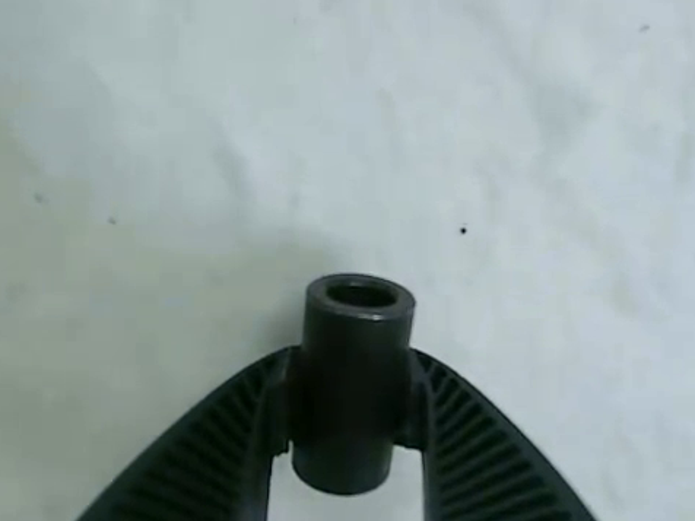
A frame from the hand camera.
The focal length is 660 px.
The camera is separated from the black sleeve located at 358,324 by 11.0 cm.
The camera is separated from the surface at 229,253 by 13.0 cm.
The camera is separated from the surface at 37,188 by 12.9 cm.
